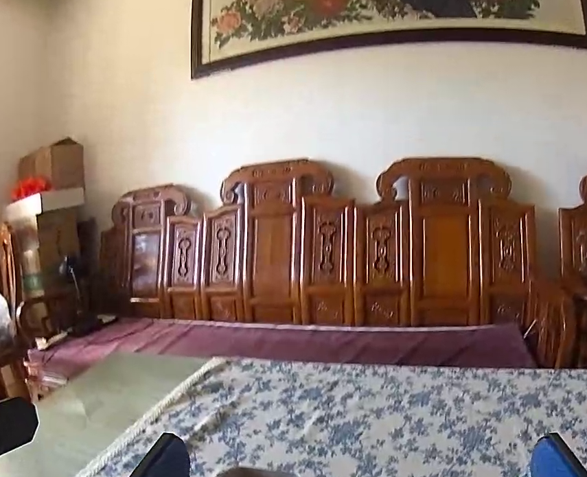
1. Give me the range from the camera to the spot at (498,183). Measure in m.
About 1.48 meters from the camera.
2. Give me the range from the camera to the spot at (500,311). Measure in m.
About 1.43 meters from the camera.
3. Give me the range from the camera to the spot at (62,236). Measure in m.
About 2.07 meters from the camera.
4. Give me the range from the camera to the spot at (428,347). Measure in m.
About 1.29 meters from the camera.
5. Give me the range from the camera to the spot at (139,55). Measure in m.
About 2.08 meters from the camera.
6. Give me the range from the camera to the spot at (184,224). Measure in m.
About 2.00 meters from the camera.
